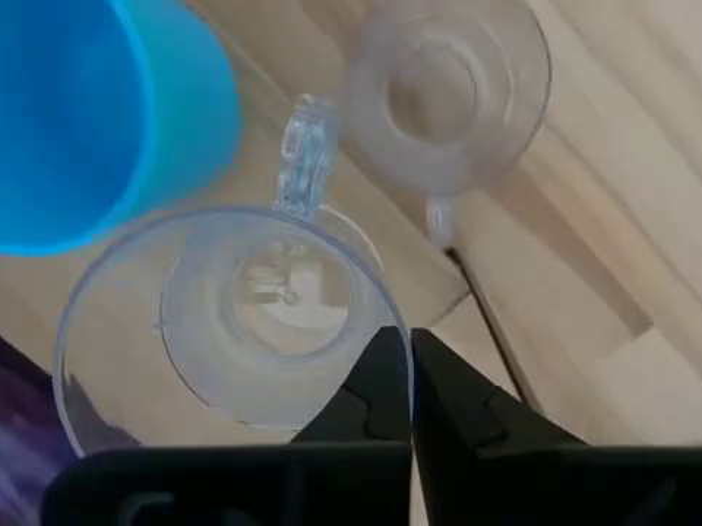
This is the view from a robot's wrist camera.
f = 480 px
1. what is distance of pixel x=547, y=297 to the camera
Use millimeters. Number only.
265
2. Range to pixel x=427, y=40 (millimeters)? Number only.
234
3. Estimate the true distance between pixel x=547, y=297 and pixel x=170, y=95. Use millimeters. Number only.
220
4. what is distance of pixel x=321, y=40 to the camera
Use millimeters. Number only.
238
